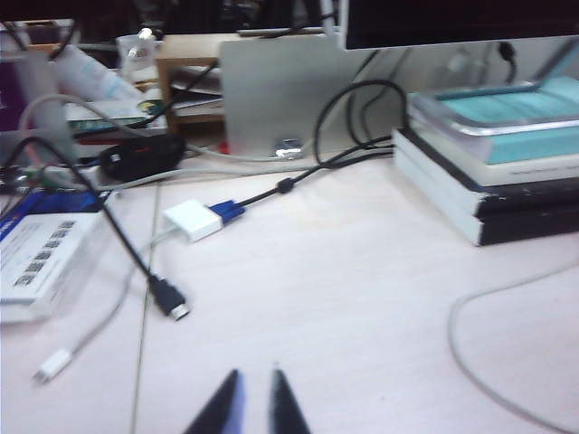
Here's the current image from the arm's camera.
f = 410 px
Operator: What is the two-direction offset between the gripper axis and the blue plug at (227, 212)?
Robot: Left: 72mm; down: 136mm.
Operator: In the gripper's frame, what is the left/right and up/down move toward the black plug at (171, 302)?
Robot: Left: 97mm; down: 147mm.
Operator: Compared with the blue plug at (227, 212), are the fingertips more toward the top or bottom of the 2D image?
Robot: Bottom.
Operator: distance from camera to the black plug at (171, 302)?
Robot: 340mm.
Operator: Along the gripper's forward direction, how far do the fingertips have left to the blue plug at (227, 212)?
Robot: 338mm.
